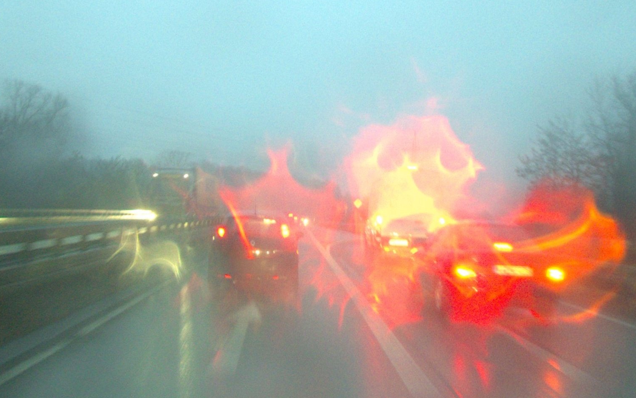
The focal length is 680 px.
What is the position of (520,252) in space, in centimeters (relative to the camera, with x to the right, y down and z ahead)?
(265, 67, 899)

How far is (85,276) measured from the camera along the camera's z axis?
11952 mm

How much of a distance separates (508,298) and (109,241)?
823 centimetres

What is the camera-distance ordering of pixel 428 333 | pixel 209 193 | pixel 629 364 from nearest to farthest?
pixel 629 364, pixel 428 333, pixel 209 193

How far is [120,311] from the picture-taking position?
31.6 ft

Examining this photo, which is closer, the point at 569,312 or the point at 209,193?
the point at 569,312

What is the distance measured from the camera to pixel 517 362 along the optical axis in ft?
28.9

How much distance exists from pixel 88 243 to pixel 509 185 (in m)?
7.46

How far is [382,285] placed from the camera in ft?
62.4

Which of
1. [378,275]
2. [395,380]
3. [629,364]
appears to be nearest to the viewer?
[395,380]

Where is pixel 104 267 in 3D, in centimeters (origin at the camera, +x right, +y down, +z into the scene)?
(-423, 130, 1333)

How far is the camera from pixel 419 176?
62.7 ft

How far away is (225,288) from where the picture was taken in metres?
11.0

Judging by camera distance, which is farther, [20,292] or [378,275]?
[378,275]

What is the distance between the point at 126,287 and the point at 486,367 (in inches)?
239

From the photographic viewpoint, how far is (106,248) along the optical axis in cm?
1369

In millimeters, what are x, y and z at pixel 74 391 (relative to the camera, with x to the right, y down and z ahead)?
(-2052, 1537, 5621)

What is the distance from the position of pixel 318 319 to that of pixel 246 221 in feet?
8.61

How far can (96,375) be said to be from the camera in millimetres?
5921

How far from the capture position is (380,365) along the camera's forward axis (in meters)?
7.06

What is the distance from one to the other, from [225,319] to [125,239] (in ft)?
16.3

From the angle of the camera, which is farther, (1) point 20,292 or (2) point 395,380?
(1) point 20,292

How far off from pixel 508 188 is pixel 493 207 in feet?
1.02
